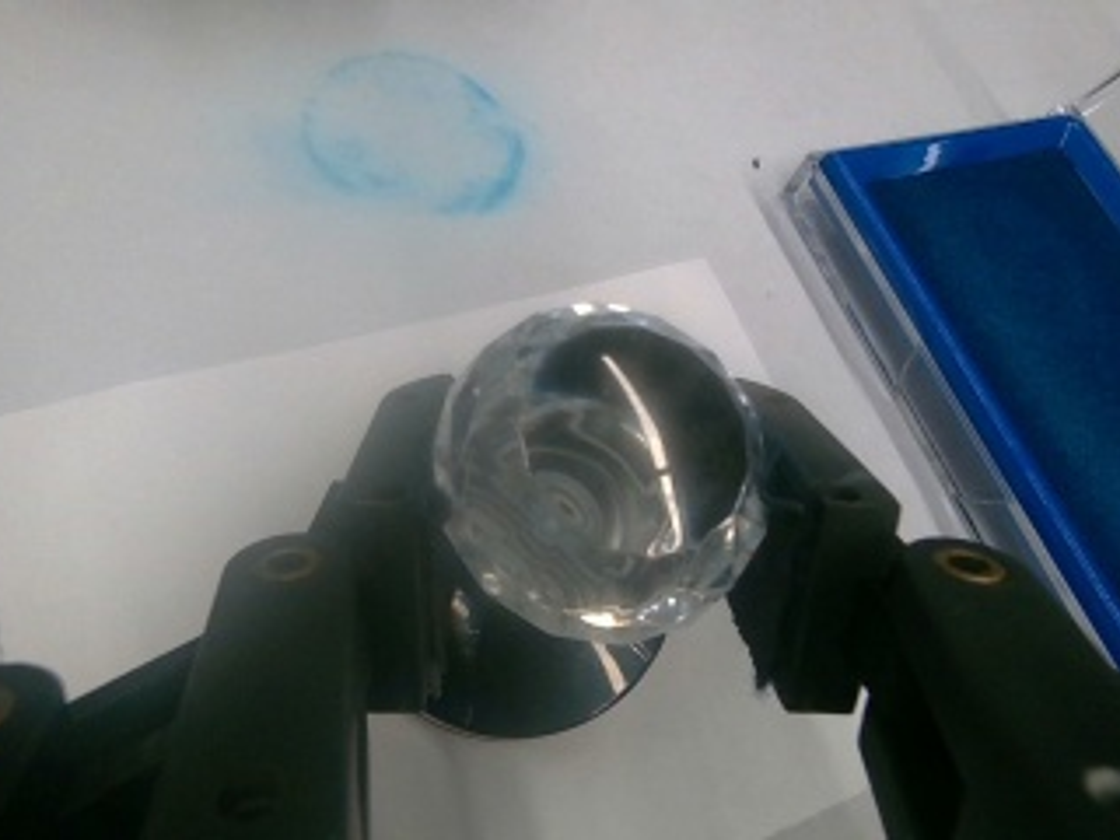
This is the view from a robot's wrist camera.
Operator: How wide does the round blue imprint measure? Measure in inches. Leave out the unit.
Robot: 1.9
